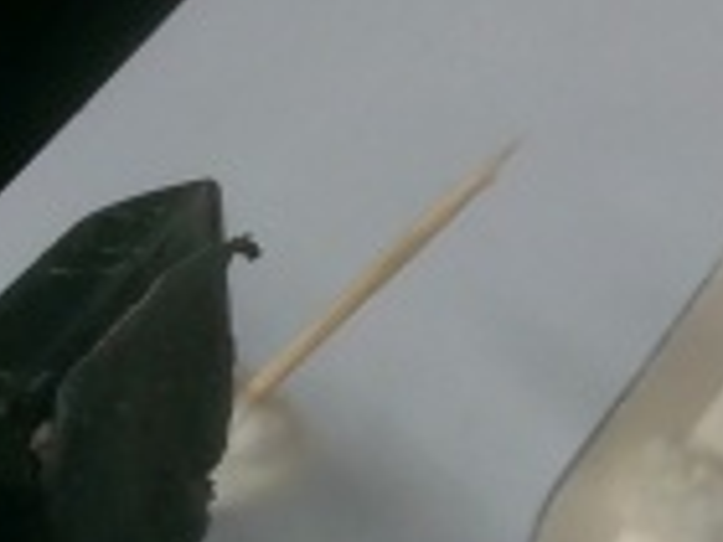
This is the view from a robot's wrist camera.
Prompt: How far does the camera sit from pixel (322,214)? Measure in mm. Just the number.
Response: 342

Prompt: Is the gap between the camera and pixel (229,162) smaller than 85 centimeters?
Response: yes

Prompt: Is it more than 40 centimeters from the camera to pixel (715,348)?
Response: no

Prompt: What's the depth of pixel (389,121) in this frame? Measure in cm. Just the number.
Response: 34.7

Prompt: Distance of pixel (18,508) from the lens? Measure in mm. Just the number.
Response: 71

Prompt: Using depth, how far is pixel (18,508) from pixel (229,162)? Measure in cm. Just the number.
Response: 32.0

